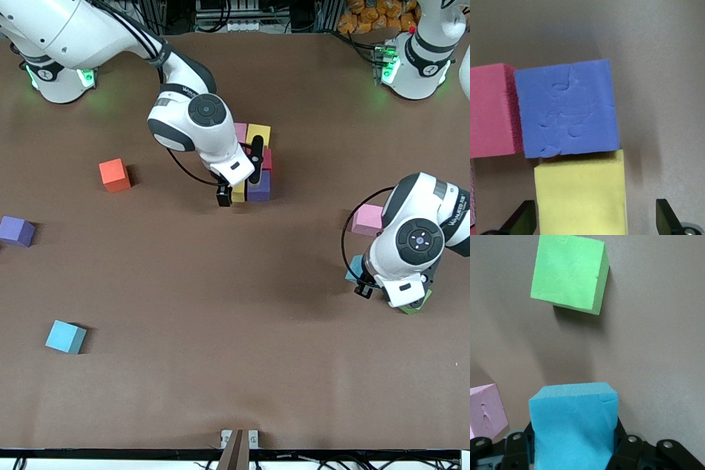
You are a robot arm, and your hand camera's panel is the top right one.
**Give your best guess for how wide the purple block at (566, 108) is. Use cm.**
6.2

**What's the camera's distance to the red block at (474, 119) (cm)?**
13.5

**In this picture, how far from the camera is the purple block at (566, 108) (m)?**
0.132

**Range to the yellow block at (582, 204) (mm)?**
135

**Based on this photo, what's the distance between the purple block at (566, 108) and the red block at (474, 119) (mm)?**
63

